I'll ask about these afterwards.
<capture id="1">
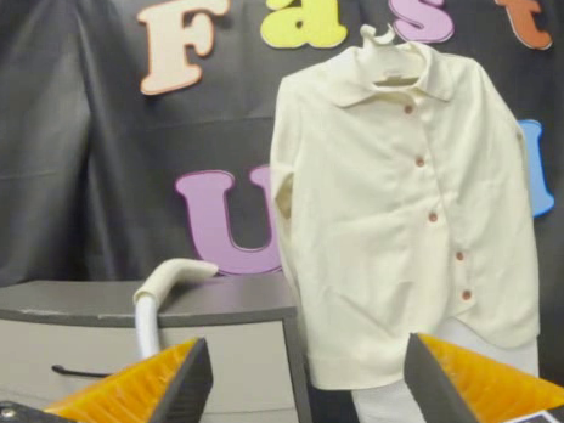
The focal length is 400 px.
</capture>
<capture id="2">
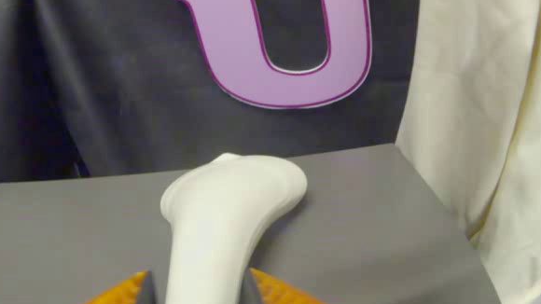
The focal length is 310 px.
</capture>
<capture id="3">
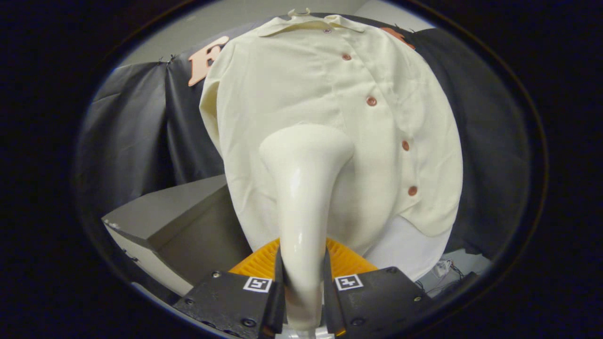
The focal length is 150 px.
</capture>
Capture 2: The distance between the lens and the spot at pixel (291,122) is 52.7 cm.
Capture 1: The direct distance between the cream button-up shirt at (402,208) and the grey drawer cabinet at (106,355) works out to 46.2 cm.
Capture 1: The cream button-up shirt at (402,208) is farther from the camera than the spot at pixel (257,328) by 15.1 cm.
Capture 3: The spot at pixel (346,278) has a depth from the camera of 6.1 cm.
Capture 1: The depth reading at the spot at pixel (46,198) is 78.3 cm.
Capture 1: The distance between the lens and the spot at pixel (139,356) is 40.8 cm.
